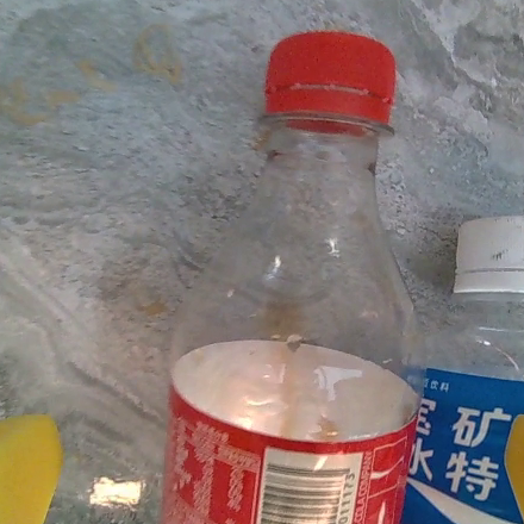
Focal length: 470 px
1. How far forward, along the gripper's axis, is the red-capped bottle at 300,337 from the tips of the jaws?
1.6 cm
